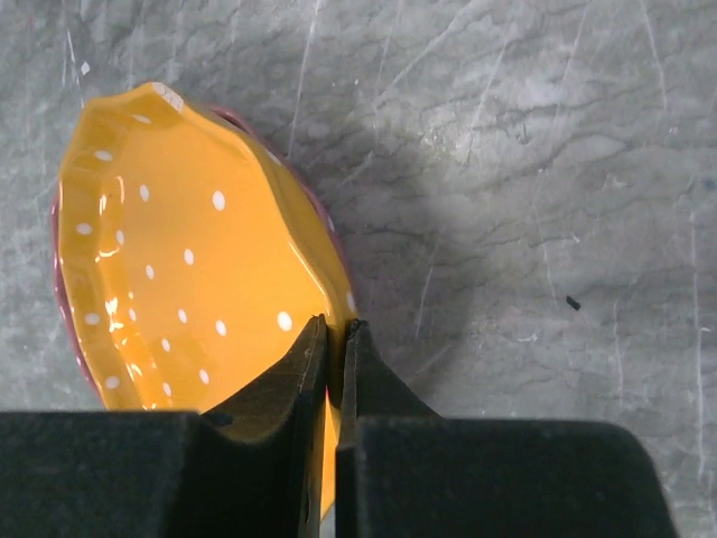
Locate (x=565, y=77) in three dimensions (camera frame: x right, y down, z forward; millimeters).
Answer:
(66, -61, 153)

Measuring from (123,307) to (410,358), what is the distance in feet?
0.491

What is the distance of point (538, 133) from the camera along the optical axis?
161 mm

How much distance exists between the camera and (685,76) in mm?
139

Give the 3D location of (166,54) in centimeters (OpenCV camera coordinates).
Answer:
(-9.2, -10.2, 22.9)

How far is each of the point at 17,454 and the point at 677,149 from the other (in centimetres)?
16.9

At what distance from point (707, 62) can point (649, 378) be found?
9.8cm

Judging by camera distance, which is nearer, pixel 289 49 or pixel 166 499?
pixel 166 499

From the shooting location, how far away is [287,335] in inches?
7.04

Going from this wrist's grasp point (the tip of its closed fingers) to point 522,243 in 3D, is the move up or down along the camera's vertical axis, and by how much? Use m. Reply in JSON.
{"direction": "up", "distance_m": 0.027}

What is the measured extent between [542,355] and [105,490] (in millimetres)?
169

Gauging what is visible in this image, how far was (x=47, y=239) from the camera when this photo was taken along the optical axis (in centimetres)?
31.2

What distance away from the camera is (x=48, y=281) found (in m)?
0.322

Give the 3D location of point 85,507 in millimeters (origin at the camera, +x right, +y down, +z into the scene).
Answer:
(-17, 15, 30)

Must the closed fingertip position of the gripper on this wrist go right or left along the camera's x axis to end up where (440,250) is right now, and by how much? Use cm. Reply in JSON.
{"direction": "right", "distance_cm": 3.7}

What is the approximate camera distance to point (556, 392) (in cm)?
17.8

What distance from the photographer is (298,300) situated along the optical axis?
6.67 inches

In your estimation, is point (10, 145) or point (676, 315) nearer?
point (676, 315)

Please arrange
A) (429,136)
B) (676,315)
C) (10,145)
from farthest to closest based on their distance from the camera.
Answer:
(10,145)
(429,136)
(676,315)

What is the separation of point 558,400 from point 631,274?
0.175 ft

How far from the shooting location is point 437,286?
19.0 centimetres

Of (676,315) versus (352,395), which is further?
(676,315)

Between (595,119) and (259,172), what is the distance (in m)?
0.106

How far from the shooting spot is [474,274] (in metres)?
0.182

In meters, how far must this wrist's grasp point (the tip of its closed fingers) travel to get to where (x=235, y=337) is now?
0.068

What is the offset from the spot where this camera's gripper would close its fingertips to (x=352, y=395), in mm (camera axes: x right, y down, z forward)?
(5, 5, -62)

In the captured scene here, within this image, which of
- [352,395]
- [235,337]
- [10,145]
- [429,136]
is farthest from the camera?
[10,145]
